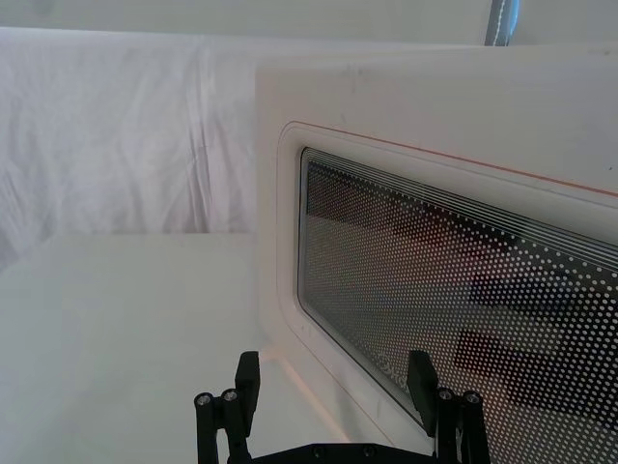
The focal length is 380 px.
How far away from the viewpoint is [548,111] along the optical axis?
0.395ft

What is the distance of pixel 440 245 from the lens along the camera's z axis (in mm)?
176

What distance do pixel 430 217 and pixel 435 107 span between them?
0.050 metres

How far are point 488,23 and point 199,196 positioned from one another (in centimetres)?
74.0

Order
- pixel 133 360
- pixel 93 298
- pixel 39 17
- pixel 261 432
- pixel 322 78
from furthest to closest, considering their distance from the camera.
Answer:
pixel 39 17 → pixel 93 298 → pixel 133 360 → pixel 261 432 → pixel 322 78

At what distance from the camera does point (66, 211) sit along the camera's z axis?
0.657m

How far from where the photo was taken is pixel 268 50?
60.9cm

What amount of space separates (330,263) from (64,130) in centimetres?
57.8

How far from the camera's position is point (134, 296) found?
1.488ft

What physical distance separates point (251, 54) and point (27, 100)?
0.358 metres

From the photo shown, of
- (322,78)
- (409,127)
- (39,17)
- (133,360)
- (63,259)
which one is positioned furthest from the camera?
(39,17)

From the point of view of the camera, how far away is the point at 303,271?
0.288 metres

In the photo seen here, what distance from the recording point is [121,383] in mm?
326

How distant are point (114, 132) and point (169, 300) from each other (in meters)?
0.339

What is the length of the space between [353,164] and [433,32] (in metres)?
0.799

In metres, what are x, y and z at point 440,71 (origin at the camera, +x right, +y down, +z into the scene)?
(0.051, -0.064, 0.151)

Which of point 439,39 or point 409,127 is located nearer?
point 409,127

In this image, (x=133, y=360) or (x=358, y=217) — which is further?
(x=133, y=360)

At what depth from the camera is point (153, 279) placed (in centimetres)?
48.8

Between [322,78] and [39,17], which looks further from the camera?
[39,17]

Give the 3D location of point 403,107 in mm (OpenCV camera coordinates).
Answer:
(41, -56, 170)

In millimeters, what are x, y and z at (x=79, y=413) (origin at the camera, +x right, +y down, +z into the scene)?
(-182, 141, 297)

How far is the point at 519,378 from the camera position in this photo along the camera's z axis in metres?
0.156
